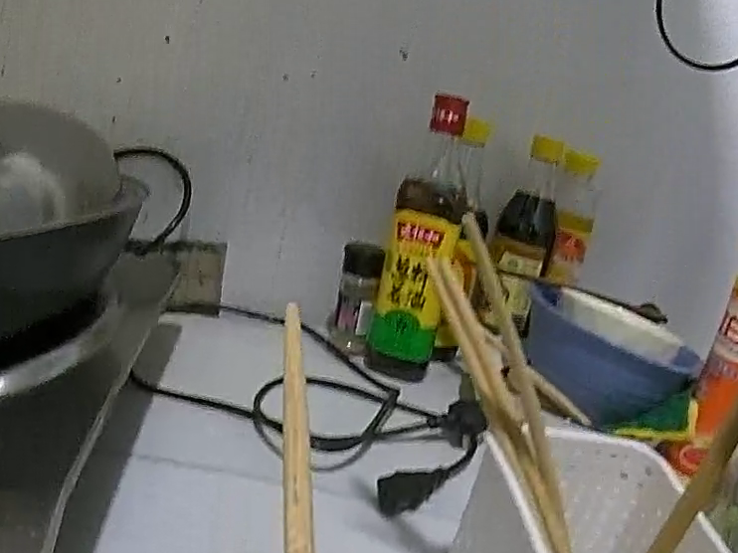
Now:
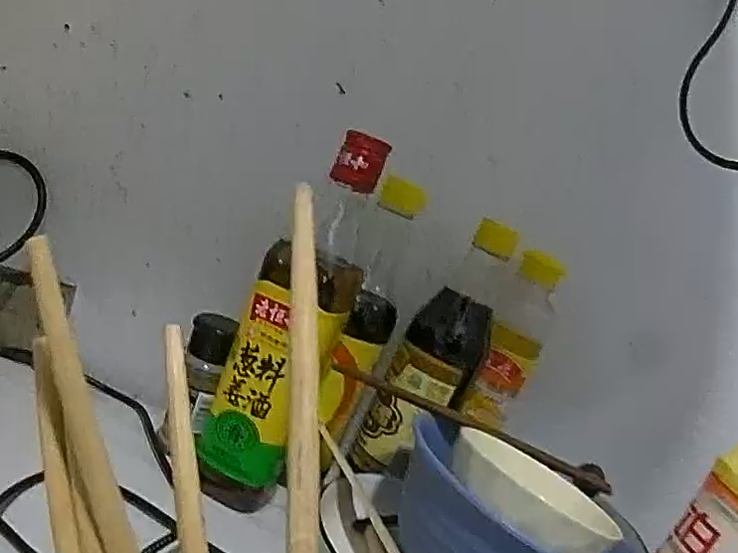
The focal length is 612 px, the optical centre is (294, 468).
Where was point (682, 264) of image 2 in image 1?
[683, 136]
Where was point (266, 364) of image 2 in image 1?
[416, 269]
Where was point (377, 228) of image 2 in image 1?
[463, 158]
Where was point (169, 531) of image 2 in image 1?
[382, 401]
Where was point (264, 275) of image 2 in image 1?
[400, 206]
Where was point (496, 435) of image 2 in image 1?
[580, 291]
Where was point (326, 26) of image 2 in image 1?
[380, 5]
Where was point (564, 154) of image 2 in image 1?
[577, 71]
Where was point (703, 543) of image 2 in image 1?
out of view
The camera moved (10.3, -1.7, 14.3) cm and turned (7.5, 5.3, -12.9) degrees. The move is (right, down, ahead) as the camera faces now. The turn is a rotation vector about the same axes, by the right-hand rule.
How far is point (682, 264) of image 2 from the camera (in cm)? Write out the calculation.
In image 1: (683, 136)
Lens distortion: too large to triangulate
Depth by eye ≈ 45.4 cm
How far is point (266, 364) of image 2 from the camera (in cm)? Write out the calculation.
In image 1: (416, 269)
Lens distortion: too large to triangulate
Depth by eye ≈ 37.9 cm
